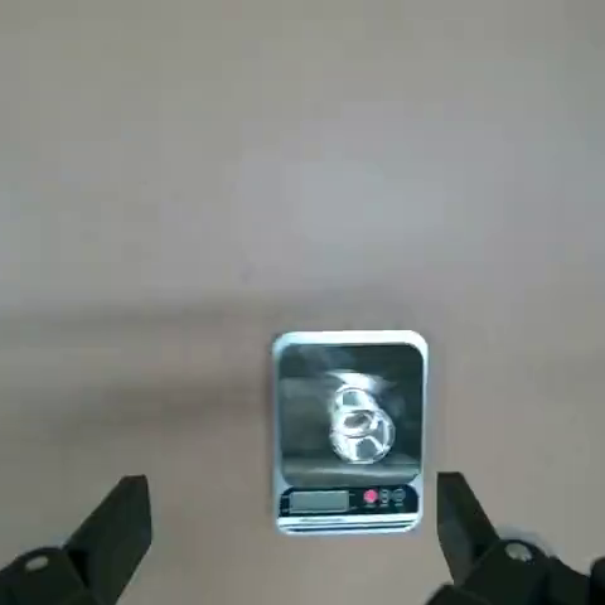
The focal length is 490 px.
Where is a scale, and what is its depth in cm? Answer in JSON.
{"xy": [305, 435], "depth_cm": 47.2}
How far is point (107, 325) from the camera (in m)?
0.47
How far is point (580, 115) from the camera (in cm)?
47.8
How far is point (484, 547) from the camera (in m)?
0.10
